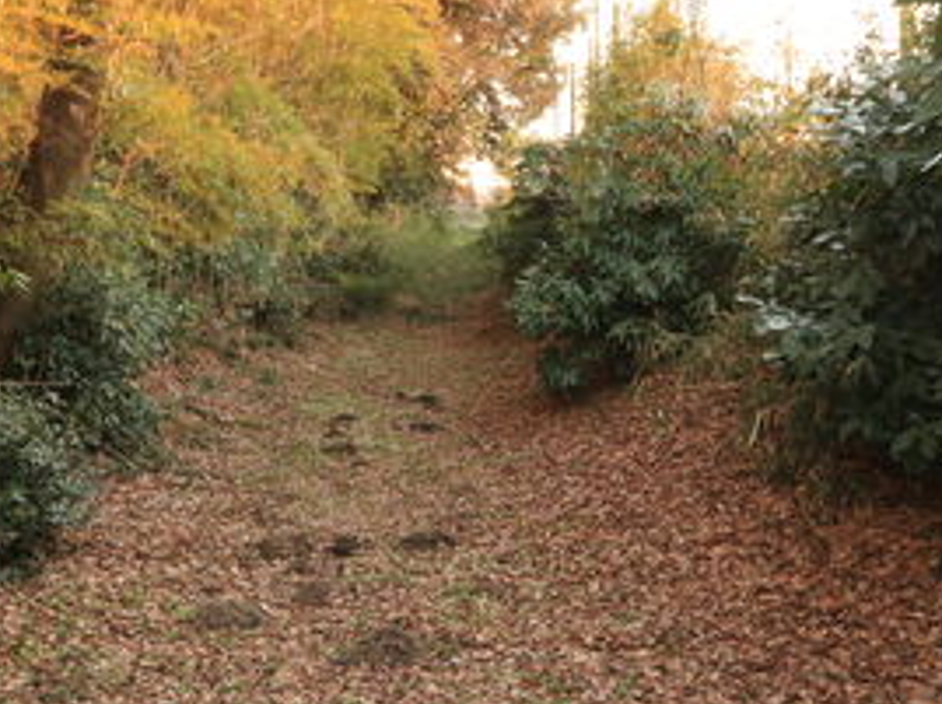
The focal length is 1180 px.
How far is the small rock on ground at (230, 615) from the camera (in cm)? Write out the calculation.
Endpoints: (189, 616), (270, 616)
Actual size ≈ 24.9 cm
Size in pixels = 270 - 189 = 81 px
Distance from the camera = focal length * actual size / size in pixels = 1180 * 24.9 / 81 = 362.7 cm
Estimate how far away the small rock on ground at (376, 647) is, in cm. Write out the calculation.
Endpoints: (338, 649), (426, 646)
Actual size ≈ 25.2 cm
Size in pixels = sqrt((426 - 338)^2 + (649 - 646)^2) = 88 px
Distance from the camera = focal length * actual size / size in pixels = 1180 * 25.2 / 88 = 337.9 cm
